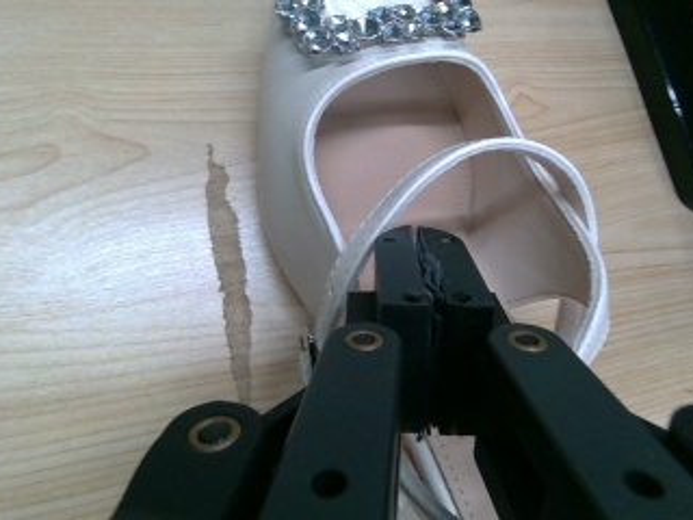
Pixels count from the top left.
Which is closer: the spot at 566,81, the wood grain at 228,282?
the wood grain at 228,282
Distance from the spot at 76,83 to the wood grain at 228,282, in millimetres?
79 mm
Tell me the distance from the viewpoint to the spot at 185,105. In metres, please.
0.159 m
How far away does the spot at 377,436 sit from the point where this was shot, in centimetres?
5.6 cm
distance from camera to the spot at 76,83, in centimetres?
15.2 cm
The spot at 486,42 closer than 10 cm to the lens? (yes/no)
no
